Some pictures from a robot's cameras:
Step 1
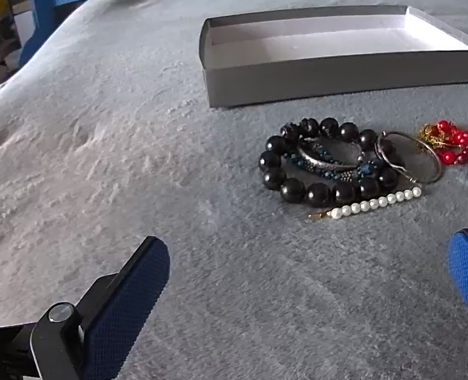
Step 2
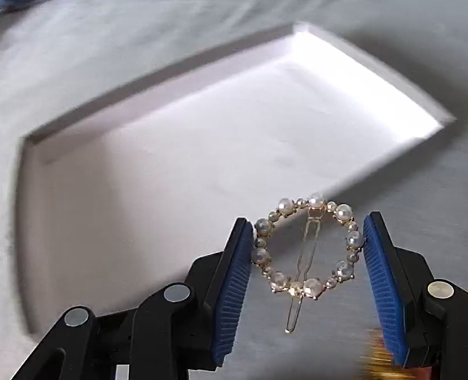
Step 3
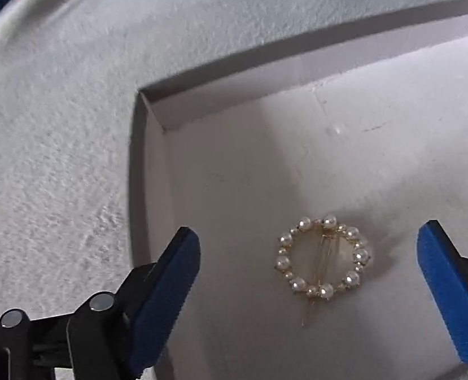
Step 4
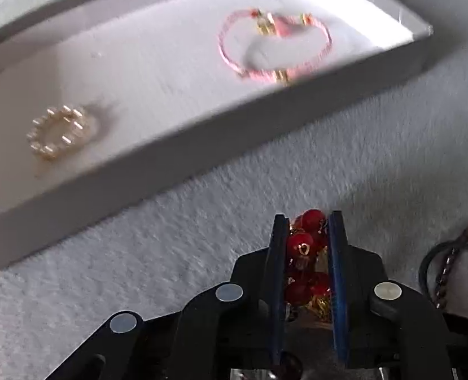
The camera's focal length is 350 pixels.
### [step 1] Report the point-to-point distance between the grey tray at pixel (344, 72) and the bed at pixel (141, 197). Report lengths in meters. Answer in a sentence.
It's about 0.191m.

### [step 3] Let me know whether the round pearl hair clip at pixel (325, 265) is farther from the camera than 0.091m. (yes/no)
yes

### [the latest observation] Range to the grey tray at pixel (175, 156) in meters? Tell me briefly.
Roughly 0.146m from the viewpoint.

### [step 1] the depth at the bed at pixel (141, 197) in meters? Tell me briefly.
Maybe 0.216m.

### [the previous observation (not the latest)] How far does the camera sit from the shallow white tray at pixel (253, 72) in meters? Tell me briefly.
Around 0.203m.

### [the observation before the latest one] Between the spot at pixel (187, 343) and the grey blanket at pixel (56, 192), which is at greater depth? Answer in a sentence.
The grey blanket at pixel (56, 192) lies farther out.

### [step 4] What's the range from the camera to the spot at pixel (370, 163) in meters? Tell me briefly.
Close to 0.164m.

